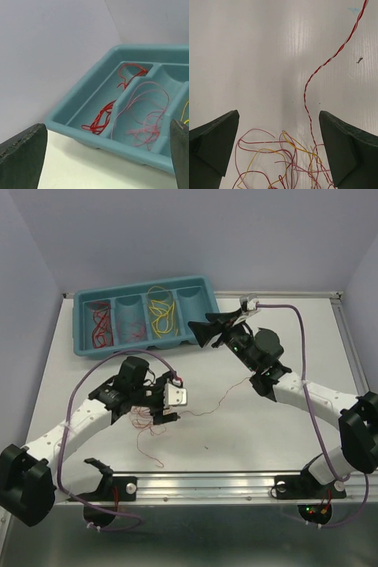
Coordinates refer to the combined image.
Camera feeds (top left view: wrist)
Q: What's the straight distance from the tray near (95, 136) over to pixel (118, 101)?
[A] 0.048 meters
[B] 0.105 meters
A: B
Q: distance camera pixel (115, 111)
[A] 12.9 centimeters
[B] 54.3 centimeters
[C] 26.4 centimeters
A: B
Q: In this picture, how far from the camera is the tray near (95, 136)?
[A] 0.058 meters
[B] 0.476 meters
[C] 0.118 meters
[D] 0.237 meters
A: B
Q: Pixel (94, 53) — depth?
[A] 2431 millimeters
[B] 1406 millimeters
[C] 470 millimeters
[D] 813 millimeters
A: D
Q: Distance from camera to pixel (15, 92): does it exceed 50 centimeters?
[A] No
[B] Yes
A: B
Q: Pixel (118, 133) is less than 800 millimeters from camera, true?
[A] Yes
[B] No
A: A
